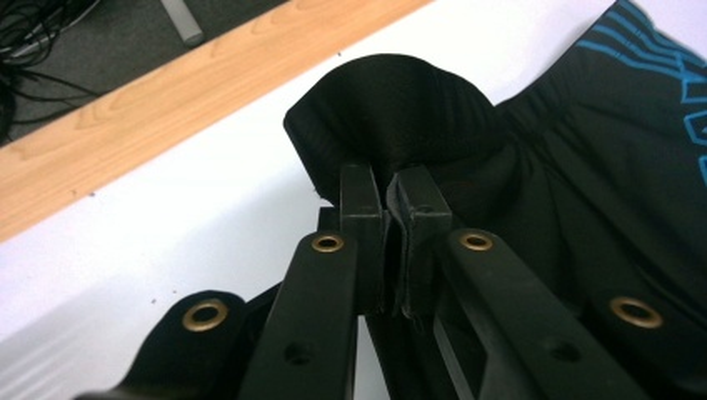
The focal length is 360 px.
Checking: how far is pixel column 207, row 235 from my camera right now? Approximately 226 mm.
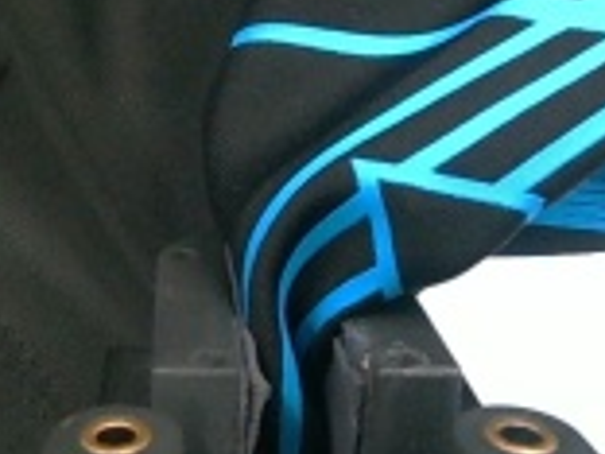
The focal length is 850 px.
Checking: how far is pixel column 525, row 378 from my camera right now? Approximately 281 mm.
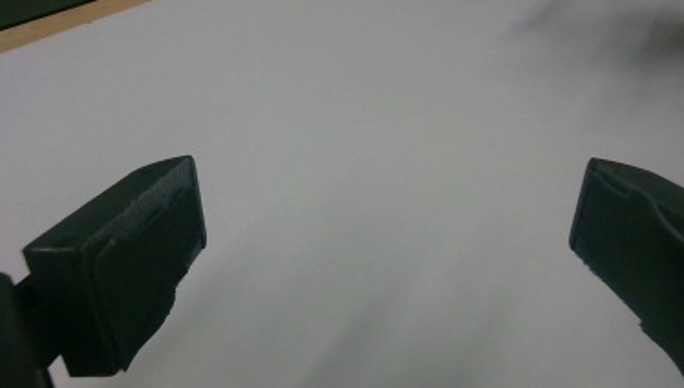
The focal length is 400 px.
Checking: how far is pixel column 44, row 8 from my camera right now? Approximately 1412 mm.
